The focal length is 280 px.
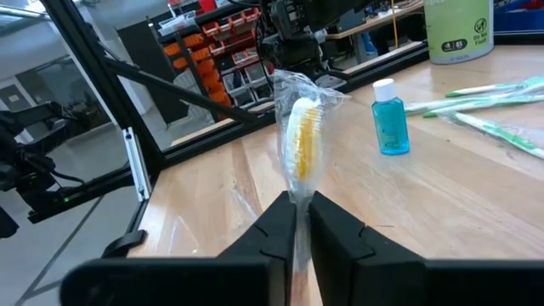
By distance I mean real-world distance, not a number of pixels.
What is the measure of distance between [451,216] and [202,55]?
230.1cm

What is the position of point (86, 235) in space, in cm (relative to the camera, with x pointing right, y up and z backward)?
(-157.4, -68.5, -230.1)

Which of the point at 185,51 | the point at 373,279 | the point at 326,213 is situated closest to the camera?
the point at 373,279

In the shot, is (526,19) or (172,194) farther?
(526,19)

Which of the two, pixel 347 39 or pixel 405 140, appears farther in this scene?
pixel 347 39

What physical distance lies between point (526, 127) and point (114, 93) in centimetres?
60.9

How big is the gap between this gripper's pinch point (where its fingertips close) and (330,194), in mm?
214

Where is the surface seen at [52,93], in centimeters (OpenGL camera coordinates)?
(-317.3, 88.7, -391.9)

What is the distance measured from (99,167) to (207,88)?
1.681 meters

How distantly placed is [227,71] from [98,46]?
1771 millimetres

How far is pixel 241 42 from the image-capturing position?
2063 millimetres

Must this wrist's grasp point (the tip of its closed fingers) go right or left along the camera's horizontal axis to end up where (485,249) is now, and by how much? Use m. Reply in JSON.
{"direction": "right", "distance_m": 0.143}

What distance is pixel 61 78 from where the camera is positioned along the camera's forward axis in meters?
3.922

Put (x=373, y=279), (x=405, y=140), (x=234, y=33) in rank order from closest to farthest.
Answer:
1. (x=373, y=279)
2. (x=405, y=140)
3. (x=234, y=33)

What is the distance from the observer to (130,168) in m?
0.594

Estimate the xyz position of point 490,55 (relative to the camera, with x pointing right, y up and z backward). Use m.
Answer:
(0.397, 0.181, -0.498)

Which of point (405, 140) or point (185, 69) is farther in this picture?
point (185, 69)

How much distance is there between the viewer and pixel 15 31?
361.0 centimetres

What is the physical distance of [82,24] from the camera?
462 mm

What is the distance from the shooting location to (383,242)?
0.065 meters

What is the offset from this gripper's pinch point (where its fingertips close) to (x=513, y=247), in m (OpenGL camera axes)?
(0.159, -0.047, -0.082)

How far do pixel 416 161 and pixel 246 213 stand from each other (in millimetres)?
209

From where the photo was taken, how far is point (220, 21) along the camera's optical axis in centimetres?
197.4

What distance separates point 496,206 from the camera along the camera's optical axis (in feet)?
0.734

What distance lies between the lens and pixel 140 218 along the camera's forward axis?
422 mm

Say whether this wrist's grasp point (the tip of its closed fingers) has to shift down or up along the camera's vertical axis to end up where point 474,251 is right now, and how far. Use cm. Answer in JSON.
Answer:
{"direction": "down", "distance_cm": 5.2}

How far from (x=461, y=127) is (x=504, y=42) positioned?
0.329 m
